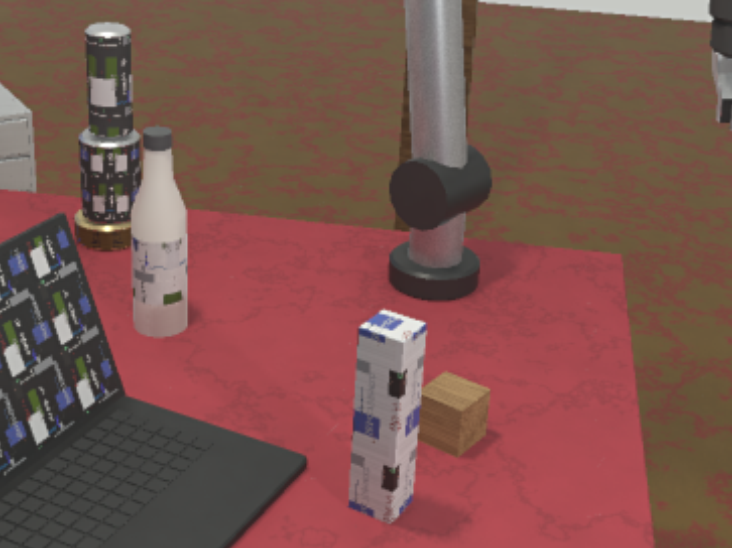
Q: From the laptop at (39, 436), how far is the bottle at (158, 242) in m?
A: 0.27
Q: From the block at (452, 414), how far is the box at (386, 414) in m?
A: 0.14
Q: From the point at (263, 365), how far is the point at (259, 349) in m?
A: 0.03
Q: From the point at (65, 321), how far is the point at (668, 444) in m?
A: 1.48
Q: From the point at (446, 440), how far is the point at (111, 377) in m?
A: 0.33
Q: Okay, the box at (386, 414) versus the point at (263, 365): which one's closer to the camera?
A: box at (386, 414)
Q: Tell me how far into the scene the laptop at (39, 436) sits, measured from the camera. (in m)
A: 1.15
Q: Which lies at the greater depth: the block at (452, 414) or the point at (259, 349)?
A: point at (259, 349)
